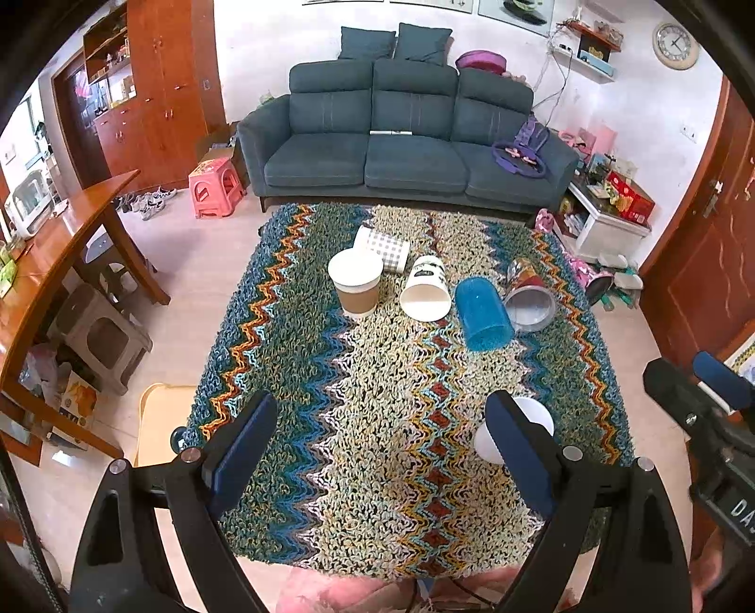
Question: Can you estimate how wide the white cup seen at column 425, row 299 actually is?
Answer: 67 millimeters.

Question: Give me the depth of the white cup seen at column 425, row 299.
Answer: 411 millimeters.

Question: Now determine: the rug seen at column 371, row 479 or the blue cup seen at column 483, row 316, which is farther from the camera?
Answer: The blue cup.

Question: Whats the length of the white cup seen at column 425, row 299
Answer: 97 millimeters.

